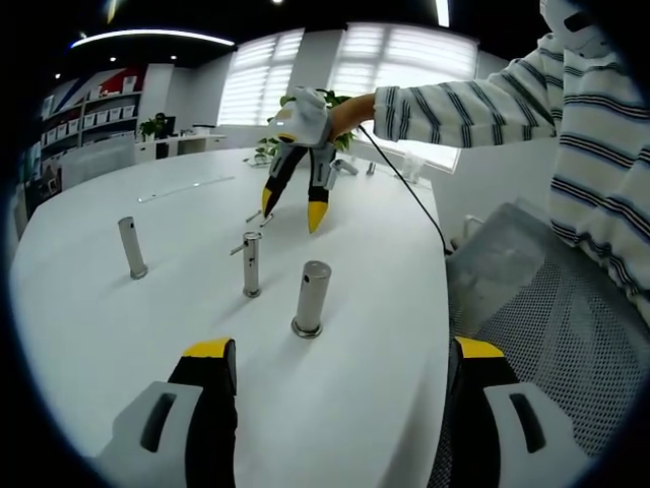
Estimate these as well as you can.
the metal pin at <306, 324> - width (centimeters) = 1.8
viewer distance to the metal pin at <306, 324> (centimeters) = 16.4
